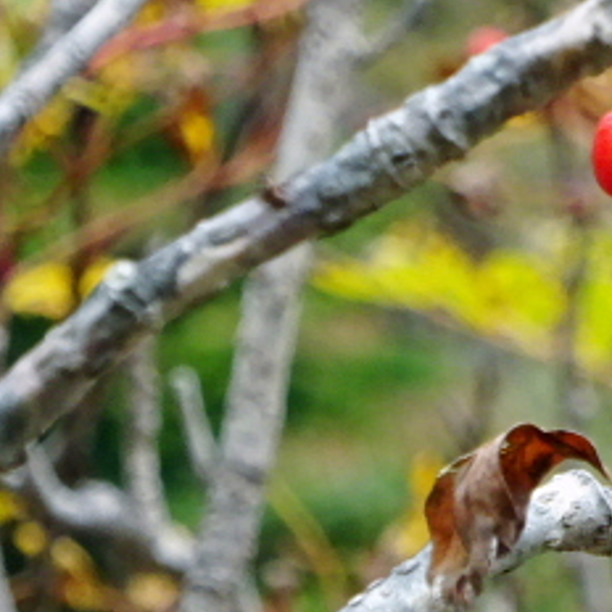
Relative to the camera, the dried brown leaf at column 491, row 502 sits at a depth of 0.23 metres.
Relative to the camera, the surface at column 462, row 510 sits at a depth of 0.23 metres.
